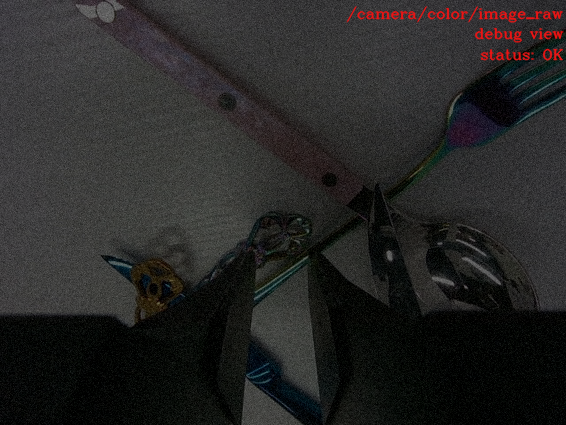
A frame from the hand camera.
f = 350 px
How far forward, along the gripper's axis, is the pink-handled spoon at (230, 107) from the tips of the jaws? around 3.1cm
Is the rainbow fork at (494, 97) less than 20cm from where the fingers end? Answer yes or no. yes
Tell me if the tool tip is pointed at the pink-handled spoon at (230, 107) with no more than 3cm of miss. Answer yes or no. no
